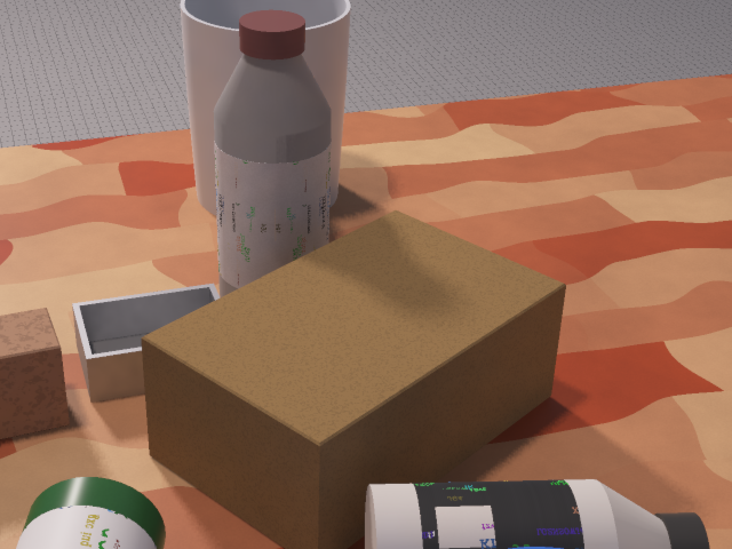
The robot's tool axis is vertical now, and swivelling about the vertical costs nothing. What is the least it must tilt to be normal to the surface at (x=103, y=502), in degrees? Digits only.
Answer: 15
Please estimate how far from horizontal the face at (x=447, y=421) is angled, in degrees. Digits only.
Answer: 90
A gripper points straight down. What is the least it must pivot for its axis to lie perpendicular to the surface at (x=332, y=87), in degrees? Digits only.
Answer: 88
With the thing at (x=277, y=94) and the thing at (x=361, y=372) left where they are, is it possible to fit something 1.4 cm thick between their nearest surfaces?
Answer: Yes
